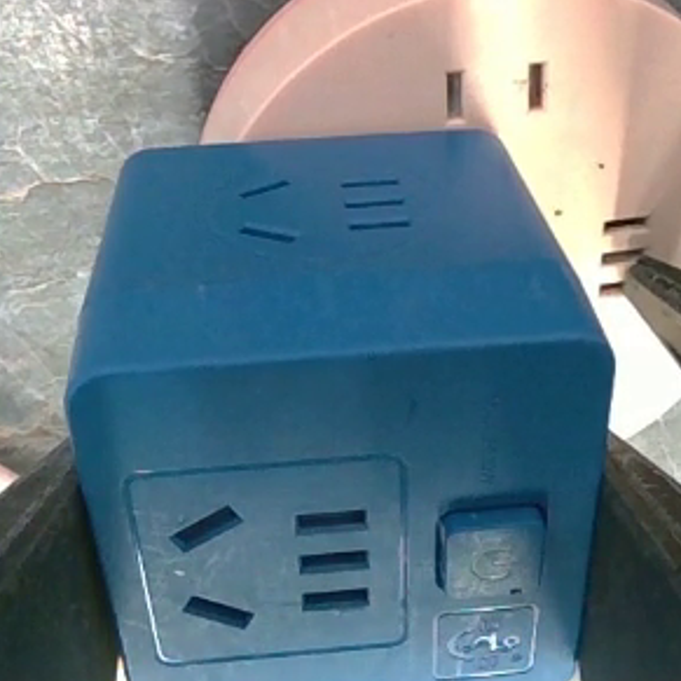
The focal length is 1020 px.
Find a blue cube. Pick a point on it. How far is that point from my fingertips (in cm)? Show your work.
Where the fingertips would meet: at (351, 443), depth: about 14.9 cm
Blue cube: at (338, 384), depth: about 10.5 cm
Ahead = object depth - fingertip depth = 10.5 - 14.9 = -4.4 cm
Right of the fingertips: about -0.1 cm
Down from the fingertips: about -1.2 cm
Total distance = sqrt(ahead^2 + right^2 + down^2) = sqrt((-4.4)^2 + (-0.1)^2 + (-1.2)^2) = 4.6 cm
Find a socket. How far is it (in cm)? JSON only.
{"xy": [483, 31], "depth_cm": 15.0}
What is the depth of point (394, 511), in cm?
11.5
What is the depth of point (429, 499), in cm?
11.5
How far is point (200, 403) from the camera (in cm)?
10.5
